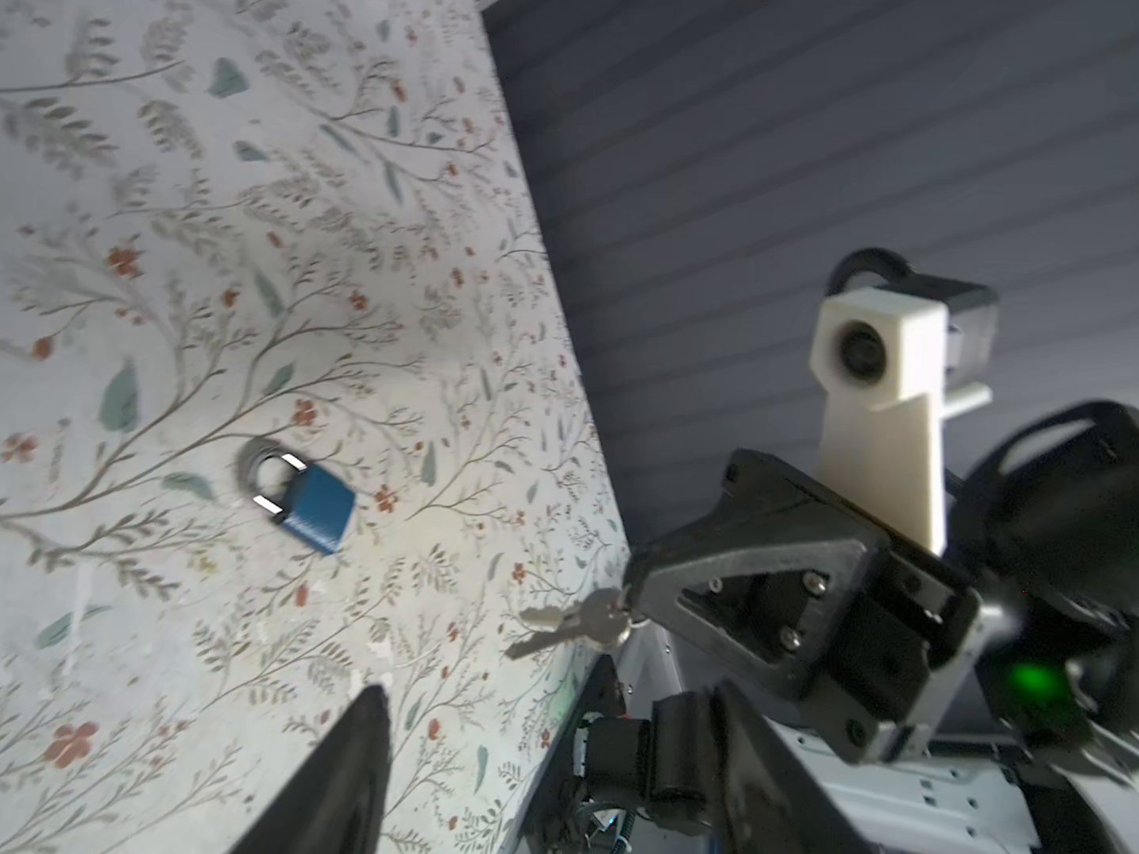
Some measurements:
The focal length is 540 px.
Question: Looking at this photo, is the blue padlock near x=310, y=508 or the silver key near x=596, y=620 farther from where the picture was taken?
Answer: The blue padlock

